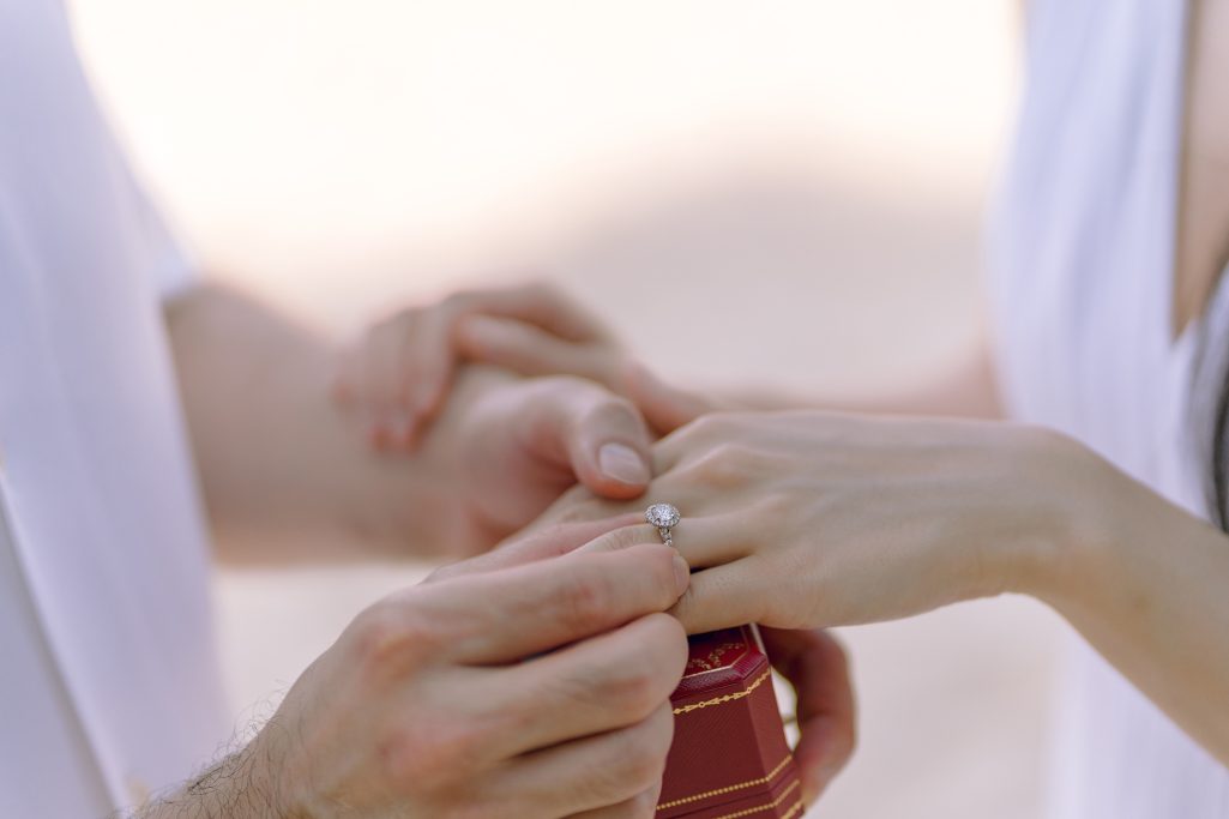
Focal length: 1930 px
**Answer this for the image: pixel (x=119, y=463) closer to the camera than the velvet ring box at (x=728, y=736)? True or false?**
false

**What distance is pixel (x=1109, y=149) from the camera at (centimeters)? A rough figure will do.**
72 centimeters

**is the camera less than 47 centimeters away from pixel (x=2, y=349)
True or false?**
false

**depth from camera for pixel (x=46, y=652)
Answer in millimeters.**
649 millimeters

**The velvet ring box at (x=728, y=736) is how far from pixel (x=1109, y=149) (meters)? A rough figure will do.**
0.29 meters

